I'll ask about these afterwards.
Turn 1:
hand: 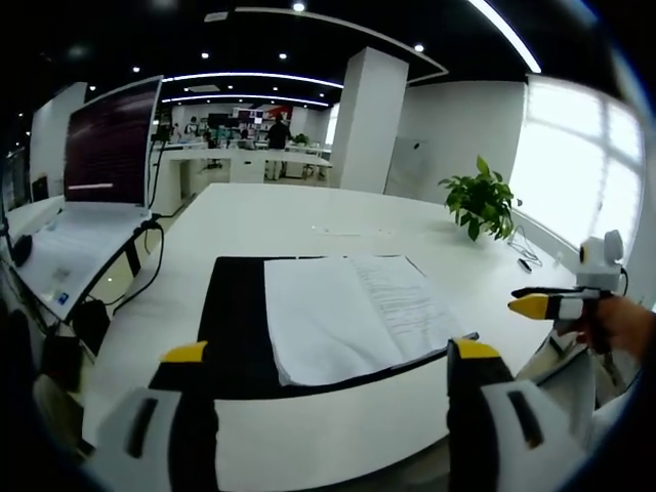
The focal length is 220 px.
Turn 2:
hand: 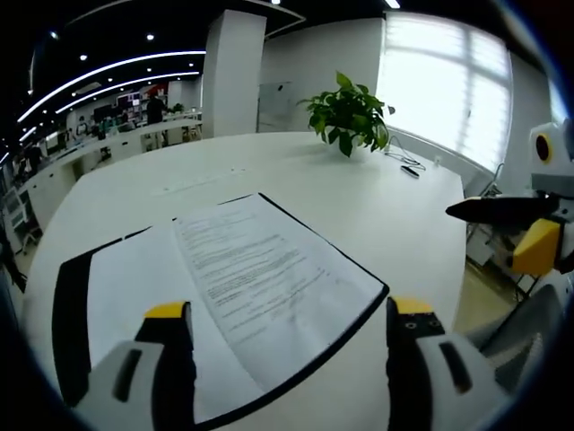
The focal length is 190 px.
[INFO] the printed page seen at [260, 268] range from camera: 22 cm
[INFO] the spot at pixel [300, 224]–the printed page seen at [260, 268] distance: 11 cm
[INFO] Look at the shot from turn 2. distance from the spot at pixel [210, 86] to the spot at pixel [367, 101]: 247 cm
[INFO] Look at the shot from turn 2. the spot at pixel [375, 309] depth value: 19 cm
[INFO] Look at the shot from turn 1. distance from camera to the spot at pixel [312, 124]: 624 cm
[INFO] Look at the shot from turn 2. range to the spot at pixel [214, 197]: 37 cm
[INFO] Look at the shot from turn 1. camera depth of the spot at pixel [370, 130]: 262 cm
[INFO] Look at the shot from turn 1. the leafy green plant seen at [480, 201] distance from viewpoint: 74 cm
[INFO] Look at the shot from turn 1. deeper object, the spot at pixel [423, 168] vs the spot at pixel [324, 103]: the spot at pixel [324, 103]
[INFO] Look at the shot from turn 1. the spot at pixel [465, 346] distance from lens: 8 cm
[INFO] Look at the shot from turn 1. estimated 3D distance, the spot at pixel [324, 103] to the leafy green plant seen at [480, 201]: 669 cm
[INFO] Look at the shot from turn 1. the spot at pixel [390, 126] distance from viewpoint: 265 cm
